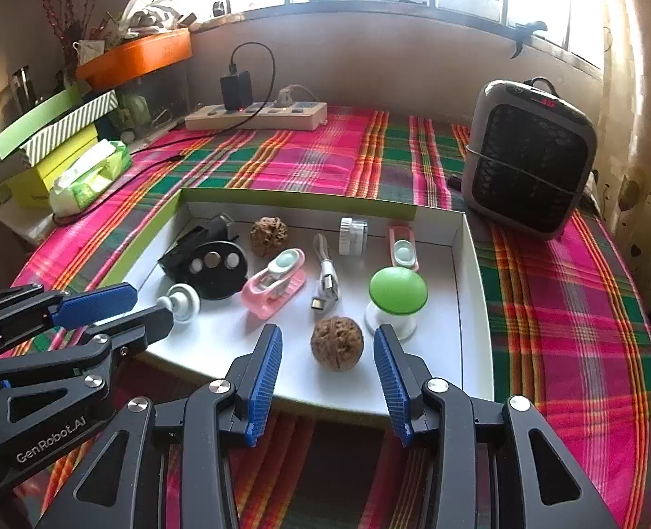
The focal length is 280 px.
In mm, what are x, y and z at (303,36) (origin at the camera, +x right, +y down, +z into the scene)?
(-43, -436, 410)

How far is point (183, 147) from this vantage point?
386 mm

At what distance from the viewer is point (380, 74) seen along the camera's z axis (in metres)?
0.43

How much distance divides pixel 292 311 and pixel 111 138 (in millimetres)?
602

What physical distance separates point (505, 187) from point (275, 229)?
196mm

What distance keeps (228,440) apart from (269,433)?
7.6 centimetres

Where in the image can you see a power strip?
[262, 117]

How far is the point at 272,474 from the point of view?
11.4cm

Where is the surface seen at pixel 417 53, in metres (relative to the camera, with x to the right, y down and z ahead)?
(0.164, -0.376, 0.382)

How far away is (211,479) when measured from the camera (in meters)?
0.04

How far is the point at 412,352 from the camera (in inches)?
6.20

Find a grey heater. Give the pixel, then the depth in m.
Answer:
(530,160), 0.176 m

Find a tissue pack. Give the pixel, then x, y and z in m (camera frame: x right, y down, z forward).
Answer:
(91, 176), at (-0.330, -0.123, 0.282)

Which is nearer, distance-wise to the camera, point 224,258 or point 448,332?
point 448,332

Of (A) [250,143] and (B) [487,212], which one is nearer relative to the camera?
(B) [487,212]

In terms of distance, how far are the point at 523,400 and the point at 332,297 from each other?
123 millimetres

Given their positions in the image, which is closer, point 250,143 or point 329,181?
point 329,181

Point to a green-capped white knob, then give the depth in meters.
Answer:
(397, 295), 0.149 meters

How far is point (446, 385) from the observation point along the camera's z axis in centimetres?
7.7

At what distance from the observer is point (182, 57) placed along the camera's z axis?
423mm

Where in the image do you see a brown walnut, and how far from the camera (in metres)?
(338, 344), 0.140 metres

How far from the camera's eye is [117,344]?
0.10 m
